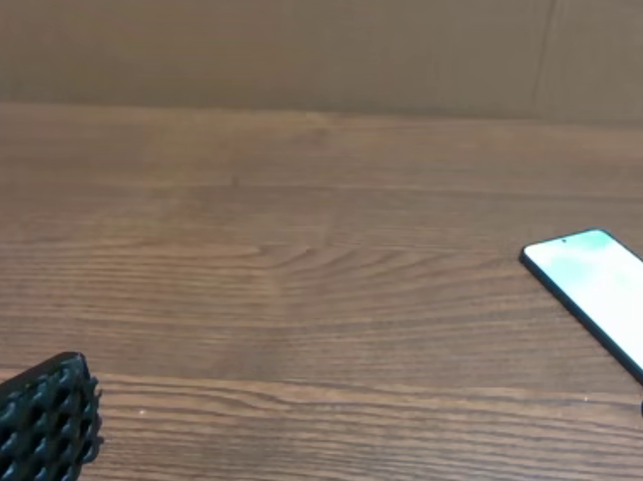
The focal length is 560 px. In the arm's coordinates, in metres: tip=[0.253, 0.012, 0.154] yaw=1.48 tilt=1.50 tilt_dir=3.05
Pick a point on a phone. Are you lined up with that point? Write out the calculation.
Phone: pixel (630, 305)
Going straight down, the gripper lands: below the image
Offset right in the image ≈ 0.175 m
Offset up in the image ≈ 0.198 m
Image right, in the arm's axes = (cos(yaw), sin(yaw)) = (cos(1.48), sin(1.48)) = (0.091, 0.996)
Image up, in the arm's axes = (-sin(yaw), cos(yaw)) = (-0.996, 0.091)
Move = offset right × image right + offset up × image up = 0.175 × (0.091, 0.996) + 0.198 × (-0.996, 0.091) = (-0.181, 0.192) m
New position = tip + move = (0.253, 0.012) + (-0.181, 0.192) = (0.072, 0.204) m
Distance to move = √((-0.181)² + 0.192²) = 0.264 m
Lined up (within 0.02 m)? 0.264 ≥ 0.02, so no
